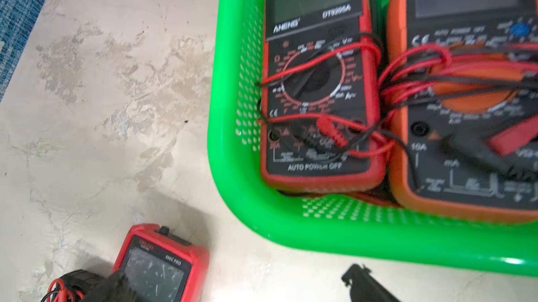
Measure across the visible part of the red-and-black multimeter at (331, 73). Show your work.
Real span ≈ 8.5 cm
Edge pixels: (262, 77), (376, 72)
Span in pixels = √((376 − 262)² + (77 − 72)²) = 114 px
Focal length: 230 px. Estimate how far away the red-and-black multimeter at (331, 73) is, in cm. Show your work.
Distance from the camera = focal length × real span / span in pixels = 230 × 8.5 / 114 = 17.1 cm
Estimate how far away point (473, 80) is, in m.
0.14
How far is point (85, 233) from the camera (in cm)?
29.0
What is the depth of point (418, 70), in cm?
15.2
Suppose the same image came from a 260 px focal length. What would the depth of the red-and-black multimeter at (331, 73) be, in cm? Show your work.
Distance from the camera = focal length × real span / span in pixels = 260 × 8.5 / 114 = 19.4 cm
